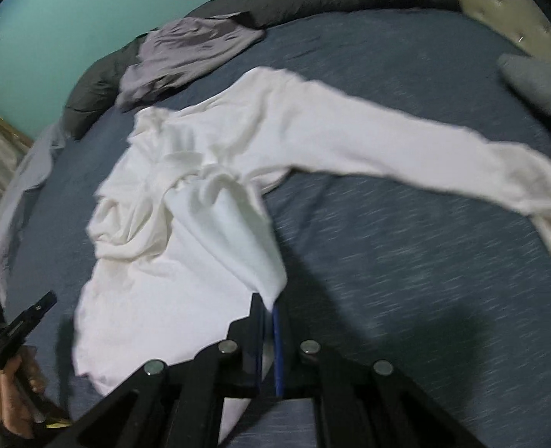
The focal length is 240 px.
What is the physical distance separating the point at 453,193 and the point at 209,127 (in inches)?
12.67

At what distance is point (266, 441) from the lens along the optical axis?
127 millimetres

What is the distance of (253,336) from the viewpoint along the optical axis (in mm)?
81

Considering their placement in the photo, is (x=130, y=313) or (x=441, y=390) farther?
(x=130, y=313)

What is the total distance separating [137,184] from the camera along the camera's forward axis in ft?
0.945

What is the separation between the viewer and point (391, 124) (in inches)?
9.36

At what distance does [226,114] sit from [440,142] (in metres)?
0.296

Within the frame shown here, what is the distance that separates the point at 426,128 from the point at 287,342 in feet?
0.897

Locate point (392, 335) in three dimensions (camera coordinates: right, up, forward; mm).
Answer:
(87, -80, 145)

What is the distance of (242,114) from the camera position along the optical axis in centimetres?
31.6

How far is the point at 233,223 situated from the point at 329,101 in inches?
8.97

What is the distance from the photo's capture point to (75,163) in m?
0.604

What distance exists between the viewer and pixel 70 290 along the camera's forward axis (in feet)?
0.992

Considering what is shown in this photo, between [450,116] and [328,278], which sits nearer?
[328,278]

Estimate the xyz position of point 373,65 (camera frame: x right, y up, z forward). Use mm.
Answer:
(170, 276, 315)

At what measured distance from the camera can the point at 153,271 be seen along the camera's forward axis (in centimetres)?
21.6
